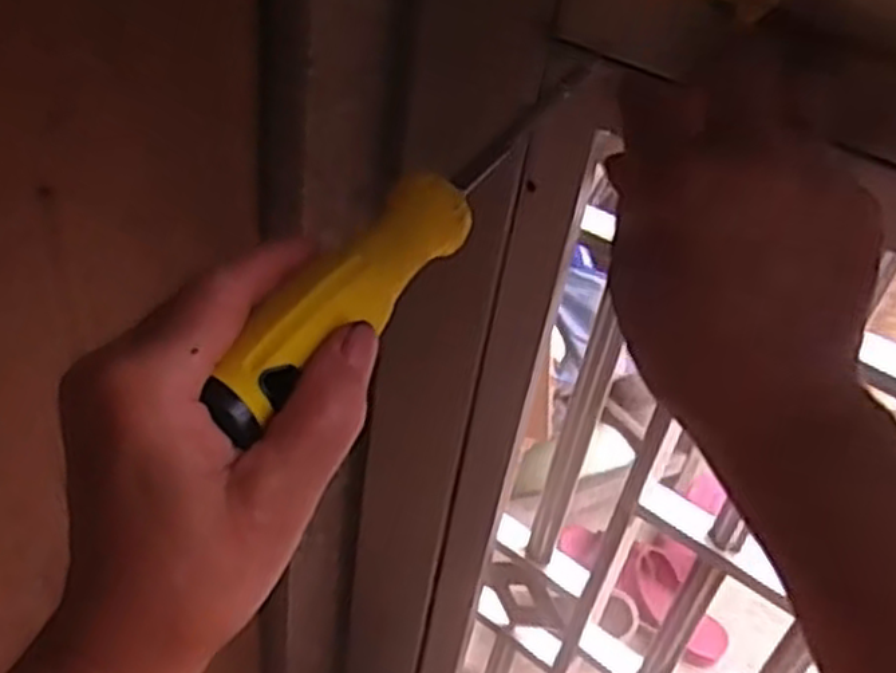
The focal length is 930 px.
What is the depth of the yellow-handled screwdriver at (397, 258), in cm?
28.7
